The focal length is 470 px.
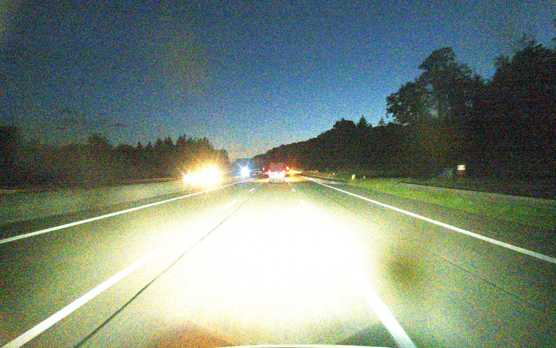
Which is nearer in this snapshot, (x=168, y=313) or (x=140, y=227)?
(x=168, y=313)

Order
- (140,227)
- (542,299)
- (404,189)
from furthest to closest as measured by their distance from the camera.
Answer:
(404,189)
(140,227)
(542,299)

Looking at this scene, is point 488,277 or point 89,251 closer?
point 488,277

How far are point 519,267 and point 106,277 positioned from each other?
22.0 feet

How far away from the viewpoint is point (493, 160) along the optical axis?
54.0m

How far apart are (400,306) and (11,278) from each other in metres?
5.44

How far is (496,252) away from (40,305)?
26.9 ft

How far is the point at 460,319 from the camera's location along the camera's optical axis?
504cm

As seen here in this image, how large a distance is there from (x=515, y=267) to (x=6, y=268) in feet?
27.3

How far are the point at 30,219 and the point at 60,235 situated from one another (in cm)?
461

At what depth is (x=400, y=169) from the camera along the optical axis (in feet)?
244

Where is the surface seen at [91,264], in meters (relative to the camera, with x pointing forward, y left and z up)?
(7.81, 3.20, -1.49)

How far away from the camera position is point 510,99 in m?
73.4

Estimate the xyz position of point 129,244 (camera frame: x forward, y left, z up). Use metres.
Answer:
(10.01, 3.28, -1.50)

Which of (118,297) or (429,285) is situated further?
(429,285)

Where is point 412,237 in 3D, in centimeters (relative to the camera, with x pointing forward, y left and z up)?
(1160, -322, -156)

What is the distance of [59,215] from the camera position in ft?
55.6

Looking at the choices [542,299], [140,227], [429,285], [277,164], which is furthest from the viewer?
[277,164]

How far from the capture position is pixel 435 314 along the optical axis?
5.20 meters

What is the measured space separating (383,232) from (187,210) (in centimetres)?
933

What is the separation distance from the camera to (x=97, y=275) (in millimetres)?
7054

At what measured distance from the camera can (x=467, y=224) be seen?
47.3 feet

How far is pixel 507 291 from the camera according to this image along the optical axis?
6272mm
